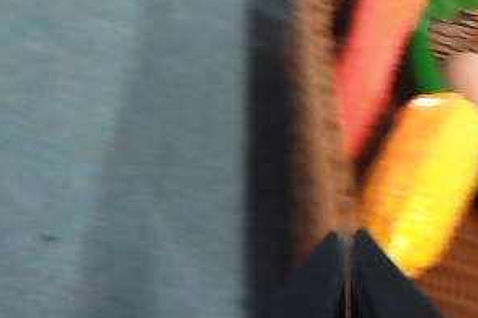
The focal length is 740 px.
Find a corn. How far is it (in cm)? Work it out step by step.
Position in the image: (428, 168)
Edge pixels: (377, 157), (471, 203)
Size in the image = √((471 − 377)² + (203 − 157)²) = 105 px
Actual size ≈ 4.7 cm
Depth = focal length × actual size ÷ size in the image = 740 × 4.7 ÷ 105 = 33.1 cm
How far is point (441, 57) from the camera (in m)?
0.48
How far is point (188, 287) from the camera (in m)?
0.28
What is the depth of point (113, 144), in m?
0.31
